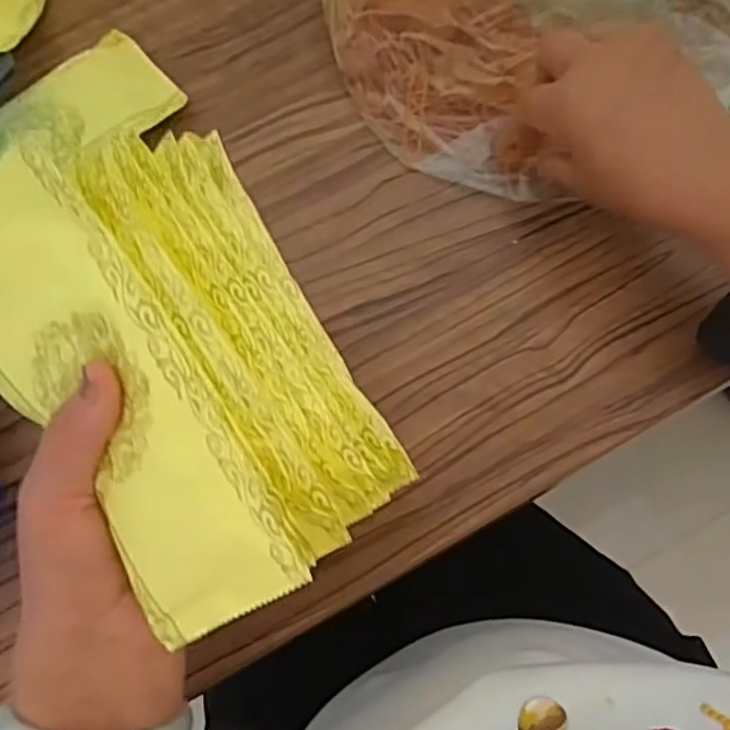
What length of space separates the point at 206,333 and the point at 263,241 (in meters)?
0.060

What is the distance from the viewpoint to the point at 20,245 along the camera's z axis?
0.260m

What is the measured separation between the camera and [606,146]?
337 millimetres

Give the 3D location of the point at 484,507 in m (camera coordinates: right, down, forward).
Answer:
(0.065, 0.077, 0.381)

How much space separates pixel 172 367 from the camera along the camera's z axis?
0.794 feet

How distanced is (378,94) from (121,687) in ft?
1.201

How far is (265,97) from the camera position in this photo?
494mm

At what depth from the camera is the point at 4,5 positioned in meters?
0.528

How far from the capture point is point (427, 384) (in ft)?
1.333

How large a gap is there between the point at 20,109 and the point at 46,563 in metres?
0.351

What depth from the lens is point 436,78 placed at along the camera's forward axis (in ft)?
1.483

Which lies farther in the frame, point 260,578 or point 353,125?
point 353,125

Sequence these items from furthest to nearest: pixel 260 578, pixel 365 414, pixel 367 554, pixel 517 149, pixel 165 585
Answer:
pixel 517 149 → pixel 367 554 → pixel 365 414 → pixel 165 585 → pixel 260 578

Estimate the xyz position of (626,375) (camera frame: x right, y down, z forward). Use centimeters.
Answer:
(14.8, 0.5, 38.8)

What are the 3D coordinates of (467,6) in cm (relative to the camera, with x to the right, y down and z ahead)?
(6.8, -23.2, 45.9)

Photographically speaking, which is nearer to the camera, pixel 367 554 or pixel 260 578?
pixel 260 578

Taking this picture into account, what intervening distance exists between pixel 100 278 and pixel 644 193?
243 mm

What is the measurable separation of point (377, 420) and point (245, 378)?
61mm

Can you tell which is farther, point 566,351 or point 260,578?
point 566,351

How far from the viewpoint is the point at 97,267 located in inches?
9.82

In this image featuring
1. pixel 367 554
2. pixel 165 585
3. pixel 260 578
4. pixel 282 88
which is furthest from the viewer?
pixel 282 88

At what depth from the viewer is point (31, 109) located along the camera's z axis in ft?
1.649

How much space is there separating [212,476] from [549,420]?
0.214 metres
